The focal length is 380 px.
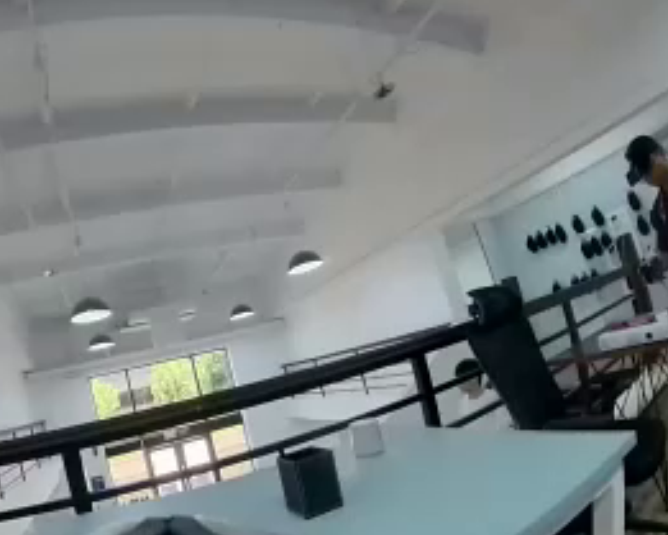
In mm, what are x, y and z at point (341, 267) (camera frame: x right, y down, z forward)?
(140, -1, 7239)

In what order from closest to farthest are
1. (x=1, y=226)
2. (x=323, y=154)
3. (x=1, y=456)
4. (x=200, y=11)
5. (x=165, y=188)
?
(x=1, y=456) → (x=200, y=11) → (x=1, y=226) → (x=165, y=188) → (x=323, y=154)

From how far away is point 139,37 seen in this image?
2863 mm

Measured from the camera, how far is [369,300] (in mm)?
6973

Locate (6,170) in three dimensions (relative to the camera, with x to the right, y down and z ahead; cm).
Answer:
(-320.2, -116.4, 298.0)

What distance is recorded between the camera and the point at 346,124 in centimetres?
565.1

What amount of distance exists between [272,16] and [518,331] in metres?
2.926

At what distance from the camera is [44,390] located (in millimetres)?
4802

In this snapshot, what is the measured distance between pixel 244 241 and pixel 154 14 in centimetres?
437.9

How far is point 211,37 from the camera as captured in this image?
328.6 centimetres

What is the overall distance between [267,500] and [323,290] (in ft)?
21.542

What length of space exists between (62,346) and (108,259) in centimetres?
176.3

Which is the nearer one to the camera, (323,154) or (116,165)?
(116,165)

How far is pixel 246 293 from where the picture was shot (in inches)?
271.13

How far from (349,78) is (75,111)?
318.2 centimetres

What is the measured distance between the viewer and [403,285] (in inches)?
252.73

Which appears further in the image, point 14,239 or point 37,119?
point 14,239

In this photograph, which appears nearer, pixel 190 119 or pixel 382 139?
pixel 190 119

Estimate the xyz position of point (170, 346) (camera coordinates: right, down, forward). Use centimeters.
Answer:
(-256.1, 127.0, 574.4)

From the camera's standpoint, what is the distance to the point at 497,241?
6958 mm

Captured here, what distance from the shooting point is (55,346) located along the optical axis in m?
5.171

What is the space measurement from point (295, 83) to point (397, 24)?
1.291 metres

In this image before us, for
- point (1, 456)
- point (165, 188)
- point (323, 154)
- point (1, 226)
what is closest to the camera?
point (1, 456)
